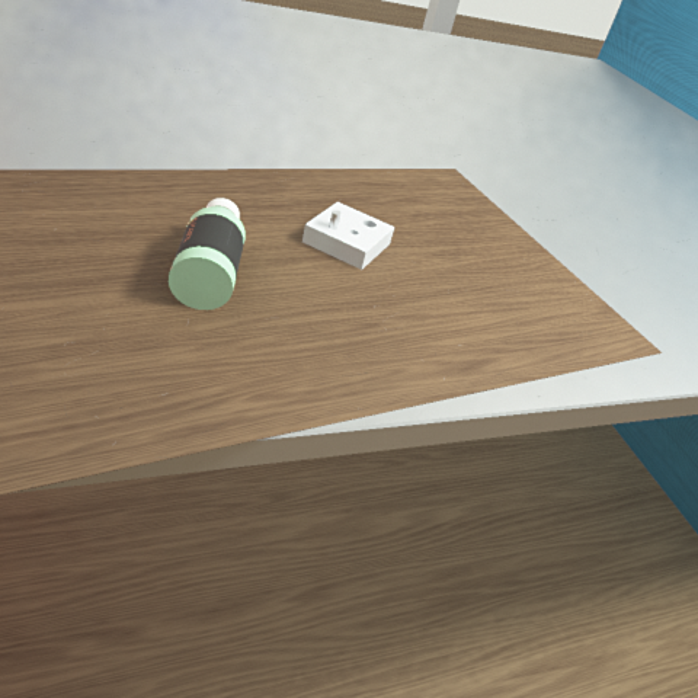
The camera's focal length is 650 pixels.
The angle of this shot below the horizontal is 39°.
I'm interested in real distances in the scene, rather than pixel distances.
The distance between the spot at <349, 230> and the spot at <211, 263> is 17.7cm.
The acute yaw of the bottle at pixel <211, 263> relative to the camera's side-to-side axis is 90°.
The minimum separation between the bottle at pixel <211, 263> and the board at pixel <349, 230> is 6.3cm.
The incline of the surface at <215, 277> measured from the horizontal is 90°.
